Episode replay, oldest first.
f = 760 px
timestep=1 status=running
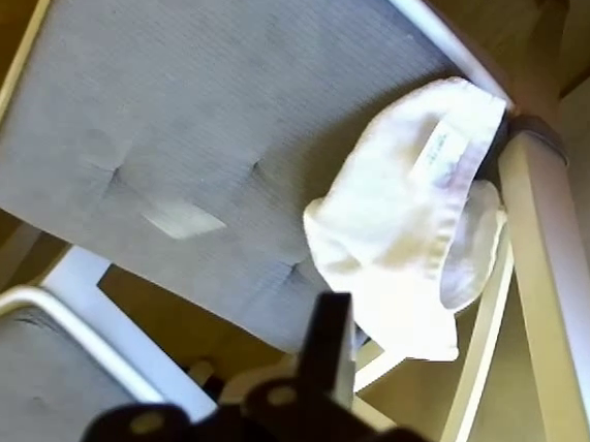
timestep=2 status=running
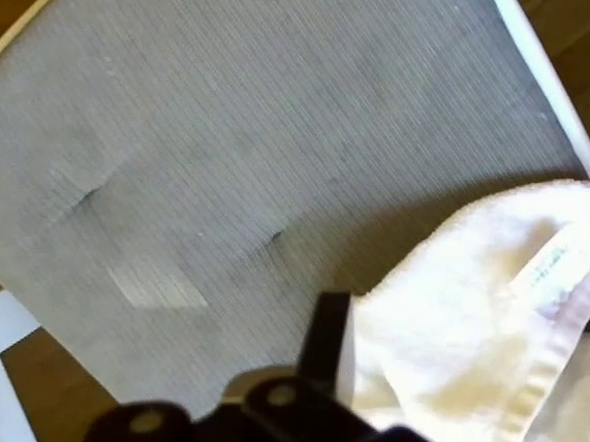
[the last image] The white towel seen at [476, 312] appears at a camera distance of 40.7 centimetres.
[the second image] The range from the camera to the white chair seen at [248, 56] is 48.1 centimetres.
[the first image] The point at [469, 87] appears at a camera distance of 57.3 centimetres.
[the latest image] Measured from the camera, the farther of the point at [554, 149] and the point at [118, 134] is the point at [118, 134].
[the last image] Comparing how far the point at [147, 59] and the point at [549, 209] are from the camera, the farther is the point at [147, 59].
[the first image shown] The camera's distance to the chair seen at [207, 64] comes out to 65.5 centimetres.
